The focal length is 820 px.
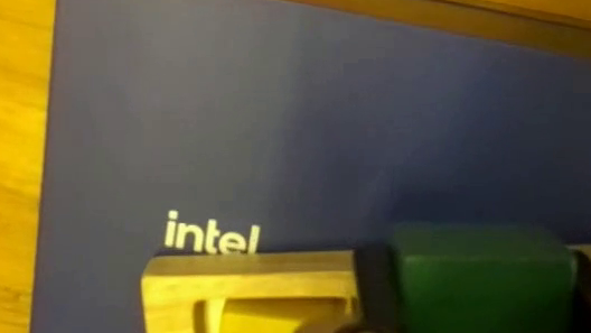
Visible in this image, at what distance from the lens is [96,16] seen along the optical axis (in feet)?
0.64

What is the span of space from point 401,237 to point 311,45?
5.5cm

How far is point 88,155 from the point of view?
0.20m

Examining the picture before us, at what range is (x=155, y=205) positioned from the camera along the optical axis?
0.21 meters

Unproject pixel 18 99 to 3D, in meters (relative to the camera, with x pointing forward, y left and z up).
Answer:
(0.329, 0.109, 0.026)

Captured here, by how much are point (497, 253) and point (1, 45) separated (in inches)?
9.40

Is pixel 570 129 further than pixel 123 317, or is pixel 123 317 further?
pixel 123 317

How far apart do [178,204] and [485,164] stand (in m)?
0.08

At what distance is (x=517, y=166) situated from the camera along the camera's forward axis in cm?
19.9

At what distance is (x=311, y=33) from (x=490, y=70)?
43mm

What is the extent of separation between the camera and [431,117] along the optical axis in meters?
0.20

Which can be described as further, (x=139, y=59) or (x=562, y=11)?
(x=562, y=11)

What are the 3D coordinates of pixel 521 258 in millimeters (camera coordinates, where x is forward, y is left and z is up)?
(147, -41, -17)

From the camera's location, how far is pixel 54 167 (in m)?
0.21

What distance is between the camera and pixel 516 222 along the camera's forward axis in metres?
0.20

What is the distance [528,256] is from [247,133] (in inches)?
3.13

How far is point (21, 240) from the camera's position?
0.35 metres

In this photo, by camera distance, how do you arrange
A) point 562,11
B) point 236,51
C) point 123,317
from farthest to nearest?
1. point 562,11
2. point 123,317
3. point 236,51

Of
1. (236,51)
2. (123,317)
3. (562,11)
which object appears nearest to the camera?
(236,51)

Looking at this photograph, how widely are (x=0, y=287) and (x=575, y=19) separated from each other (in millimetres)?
259

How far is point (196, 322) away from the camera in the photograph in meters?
0.20

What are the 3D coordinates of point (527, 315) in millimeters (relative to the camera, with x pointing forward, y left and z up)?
(148, -43, -27)
